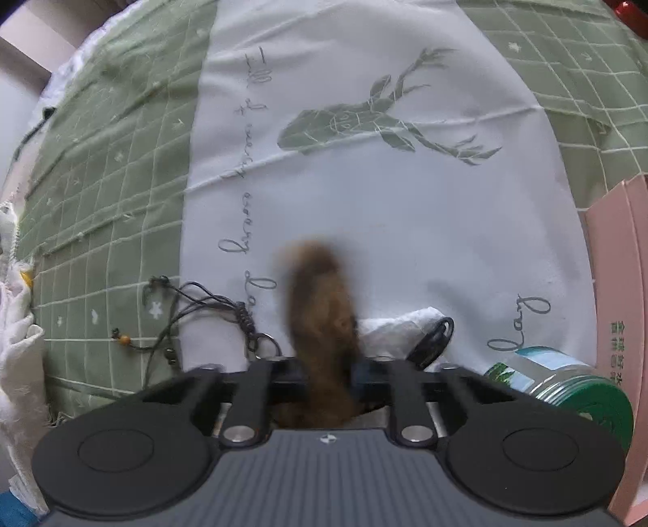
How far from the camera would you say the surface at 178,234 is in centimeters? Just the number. 22.4
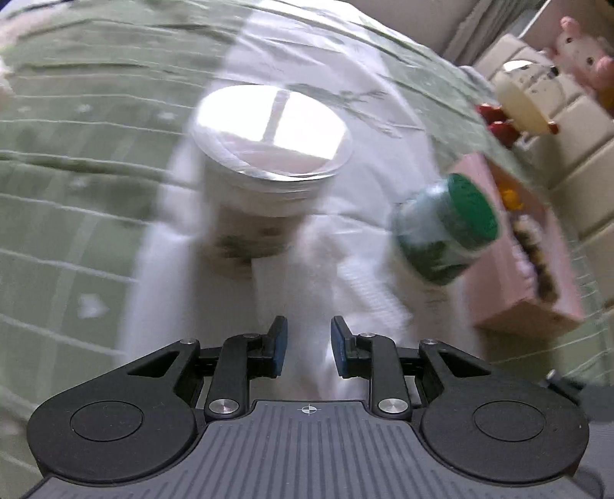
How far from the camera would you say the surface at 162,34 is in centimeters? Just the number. 30.3
